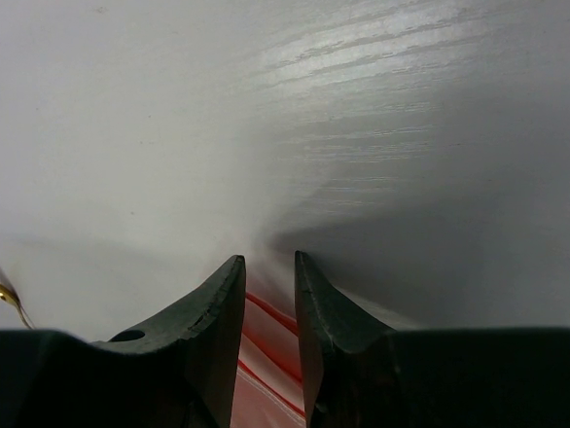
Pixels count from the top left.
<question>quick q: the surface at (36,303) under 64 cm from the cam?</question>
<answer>yes</answer>
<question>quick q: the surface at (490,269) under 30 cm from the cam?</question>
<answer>yes</answer>
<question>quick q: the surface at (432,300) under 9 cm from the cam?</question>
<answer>no</answer>
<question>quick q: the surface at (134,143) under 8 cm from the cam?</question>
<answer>no</answer>
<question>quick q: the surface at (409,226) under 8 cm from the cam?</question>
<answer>no</answer>
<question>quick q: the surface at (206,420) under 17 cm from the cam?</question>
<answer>yes</answer>
